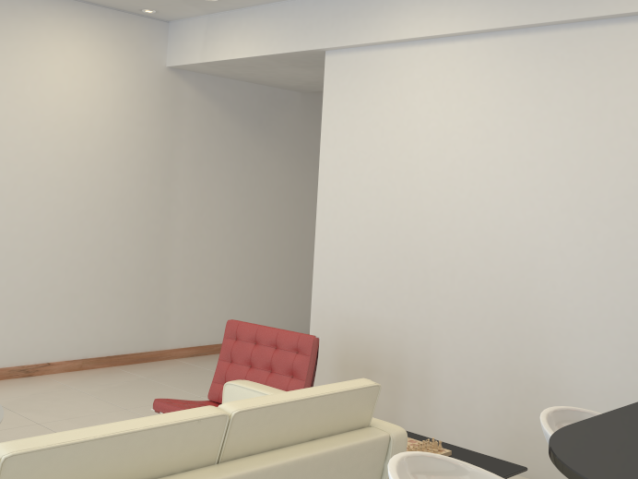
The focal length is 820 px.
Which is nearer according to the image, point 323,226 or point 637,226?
point 637,226

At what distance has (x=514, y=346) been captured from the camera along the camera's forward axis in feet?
17.2

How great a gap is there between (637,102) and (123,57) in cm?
440

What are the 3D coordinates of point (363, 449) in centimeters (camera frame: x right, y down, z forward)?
(16, 76, 310)

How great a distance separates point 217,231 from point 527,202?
377cm

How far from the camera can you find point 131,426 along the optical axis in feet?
7.85

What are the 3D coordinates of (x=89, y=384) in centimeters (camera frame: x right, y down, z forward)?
(-186, 117, 665)

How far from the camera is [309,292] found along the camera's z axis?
30.3ft

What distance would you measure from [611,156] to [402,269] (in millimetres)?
1638

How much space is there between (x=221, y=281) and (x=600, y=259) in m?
4.27

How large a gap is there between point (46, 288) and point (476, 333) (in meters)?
3.57

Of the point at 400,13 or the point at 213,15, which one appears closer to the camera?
the point at 400,13

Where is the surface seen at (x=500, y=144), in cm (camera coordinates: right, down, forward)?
(116, -61, 530)

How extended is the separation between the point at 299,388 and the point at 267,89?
14.7ft

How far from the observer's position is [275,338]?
4.95m

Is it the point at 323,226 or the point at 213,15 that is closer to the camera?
the point at 323,226

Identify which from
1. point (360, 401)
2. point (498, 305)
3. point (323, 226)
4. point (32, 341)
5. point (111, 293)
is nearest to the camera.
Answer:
point (360, 401)

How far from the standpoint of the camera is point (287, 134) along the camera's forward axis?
879 cm

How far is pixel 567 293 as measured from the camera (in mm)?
5018

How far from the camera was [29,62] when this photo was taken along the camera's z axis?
6.47m

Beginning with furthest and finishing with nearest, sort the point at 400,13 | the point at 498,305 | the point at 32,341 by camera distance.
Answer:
the point at 32,341
the point at 400,13
the point at 498,305

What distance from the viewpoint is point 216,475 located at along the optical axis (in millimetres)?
2585

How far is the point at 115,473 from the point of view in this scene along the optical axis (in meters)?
2.38
